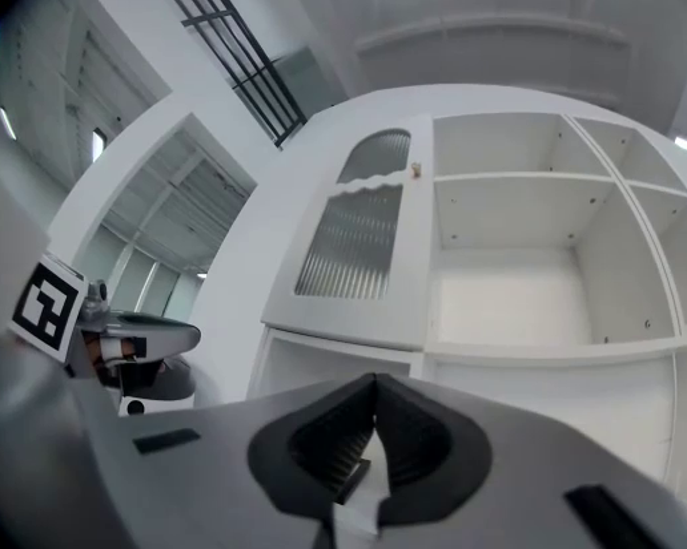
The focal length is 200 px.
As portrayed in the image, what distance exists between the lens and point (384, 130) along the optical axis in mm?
521

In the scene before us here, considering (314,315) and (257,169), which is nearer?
(314,315)

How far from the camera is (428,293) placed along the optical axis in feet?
0.81

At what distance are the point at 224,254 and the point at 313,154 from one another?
913 millimetres

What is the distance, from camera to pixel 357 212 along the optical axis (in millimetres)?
391

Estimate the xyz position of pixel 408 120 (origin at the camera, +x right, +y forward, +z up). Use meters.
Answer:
(0.179, 0.497, 0.471)

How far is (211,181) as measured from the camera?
1.97 metres

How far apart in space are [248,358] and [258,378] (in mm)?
436

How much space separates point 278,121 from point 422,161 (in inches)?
91.45

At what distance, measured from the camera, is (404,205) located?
33.5 cm

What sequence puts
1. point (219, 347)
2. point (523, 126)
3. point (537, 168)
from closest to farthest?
point (523, 126), point (537, 168), point (219, 347)

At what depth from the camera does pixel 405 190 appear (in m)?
0.35

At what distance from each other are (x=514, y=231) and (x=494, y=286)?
14.8 cm

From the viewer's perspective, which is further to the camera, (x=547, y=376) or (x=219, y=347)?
(x=219, y=347)

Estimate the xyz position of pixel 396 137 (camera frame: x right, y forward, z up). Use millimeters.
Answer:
(132, 474, 379)

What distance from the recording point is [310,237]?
416 millimetres

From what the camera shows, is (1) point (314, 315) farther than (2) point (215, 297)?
No

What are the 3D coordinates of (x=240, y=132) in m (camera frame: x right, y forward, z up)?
(-0.878, 1.387, 1.138)

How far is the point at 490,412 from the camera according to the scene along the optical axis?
0.178 feet

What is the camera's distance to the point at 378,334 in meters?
0.25

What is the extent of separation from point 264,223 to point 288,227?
245 millimetres

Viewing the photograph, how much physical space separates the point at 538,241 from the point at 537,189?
0.18m

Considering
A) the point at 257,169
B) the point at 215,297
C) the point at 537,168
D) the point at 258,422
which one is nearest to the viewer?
the point at 258,422
